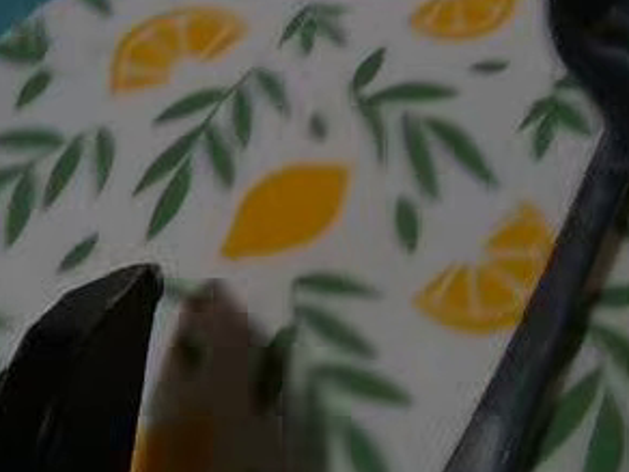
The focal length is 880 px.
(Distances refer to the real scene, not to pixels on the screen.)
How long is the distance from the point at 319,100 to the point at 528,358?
0.058m

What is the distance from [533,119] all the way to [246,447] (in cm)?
6.3

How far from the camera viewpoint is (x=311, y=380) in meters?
0.119

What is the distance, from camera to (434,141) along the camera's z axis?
0.131 m

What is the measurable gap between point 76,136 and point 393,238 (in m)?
0.055

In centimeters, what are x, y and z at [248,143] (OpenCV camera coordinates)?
(-1.0, -1.5, 13.7)

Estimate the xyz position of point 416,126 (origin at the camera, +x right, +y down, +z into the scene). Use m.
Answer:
(0.016, -0.017, 0.132)

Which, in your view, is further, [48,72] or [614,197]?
[48,72]

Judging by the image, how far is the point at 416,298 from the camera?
0.399 feet

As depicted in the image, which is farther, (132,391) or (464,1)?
(464,1)

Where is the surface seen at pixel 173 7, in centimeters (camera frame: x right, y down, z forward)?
(-2.5, -4.0, 15.0)

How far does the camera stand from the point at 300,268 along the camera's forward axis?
0.126m

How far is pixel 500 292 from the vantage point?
0.120 meters

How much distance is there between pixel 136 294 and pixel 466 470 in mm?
42

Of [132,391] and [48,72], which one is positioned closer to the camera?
[132,391]

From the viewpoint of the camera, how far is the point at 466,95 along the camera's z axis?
0.132 m

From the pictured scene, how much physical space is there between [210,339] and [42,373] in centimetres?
4.2

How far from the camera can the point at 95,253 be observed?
0.133 metres

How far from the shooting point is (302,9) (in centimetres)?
14.5

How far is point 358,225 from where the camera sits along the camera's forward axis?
12.8cm

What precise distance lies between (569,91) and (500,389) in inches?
2.15
